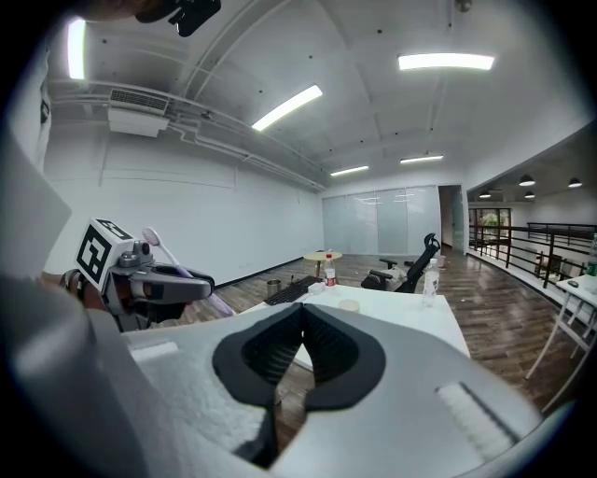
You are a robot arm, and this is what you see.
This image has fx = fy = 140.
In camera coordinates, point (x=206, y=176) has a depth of 240.4 cm.
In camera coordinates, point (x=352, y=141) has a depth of 366.9 cm.
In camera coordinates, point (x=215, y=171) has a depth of 253.6 cm.
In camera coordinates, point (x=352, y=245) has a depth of 519.8 cm.
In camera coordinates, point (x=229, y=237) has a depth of 282.5 cm.
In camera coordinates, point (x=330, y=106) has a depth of 233.9 cm.
